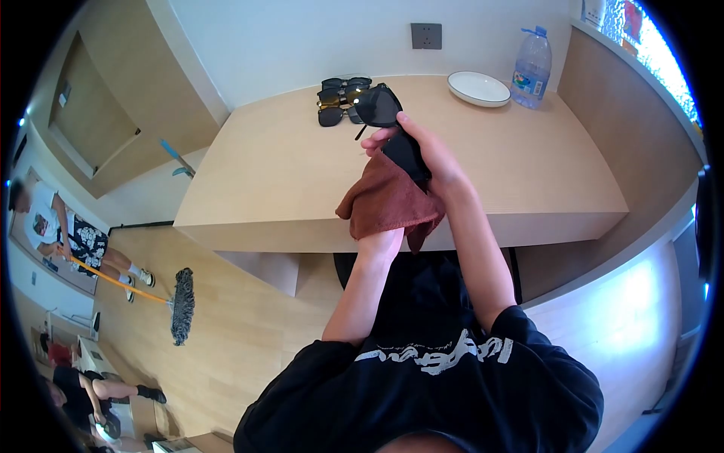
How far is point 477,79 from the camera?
1.483ft

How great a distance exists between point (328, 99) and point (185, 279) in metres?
1.400

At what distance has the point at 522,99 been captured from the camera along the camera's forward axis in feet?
1.468

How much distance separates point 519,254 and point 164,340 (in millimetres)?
2178

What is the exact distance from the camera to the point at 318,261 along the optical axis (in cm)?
117.0

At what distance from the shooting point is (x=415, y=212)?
0.892 ft

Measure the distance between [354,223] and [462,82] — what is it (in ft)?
1.543

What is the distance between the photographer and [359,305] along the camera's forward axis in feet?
1.045

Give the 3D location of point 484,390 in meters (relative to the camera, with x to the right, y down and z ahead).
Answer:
(0.125, 0.166, 0.164)

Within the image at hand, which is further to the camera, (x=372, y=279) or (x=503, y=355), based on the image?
(x=372, y=279)

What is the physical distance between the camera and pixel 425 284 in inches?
18.54

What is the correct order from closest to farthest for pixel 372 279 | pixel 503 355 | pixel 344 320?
pixel 503 355 < pixel 372 279 < pixel 344 320

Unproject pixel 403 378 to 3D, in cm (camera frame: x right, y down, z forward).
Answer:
(4.8, 17.1, 21.4)

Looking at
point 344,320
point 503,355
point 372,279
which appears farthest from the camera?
point 344,320

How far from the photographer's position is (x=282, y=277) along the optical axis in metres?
1.027

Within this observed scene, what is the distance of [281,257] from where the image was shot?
100.2 centimetres

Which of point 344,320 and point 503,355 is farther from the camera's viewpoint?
point 344,320

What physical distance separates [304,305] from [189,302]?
0.811 m

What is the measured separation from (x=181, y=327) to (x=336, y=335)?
1381mm

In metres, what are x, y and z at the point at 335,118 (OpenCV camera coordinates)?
(-0.057, -0.247, 0.498)

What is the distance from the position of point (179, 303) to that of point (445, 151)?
163.5cm

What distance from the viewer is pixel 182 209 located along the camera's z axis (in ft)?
1.517
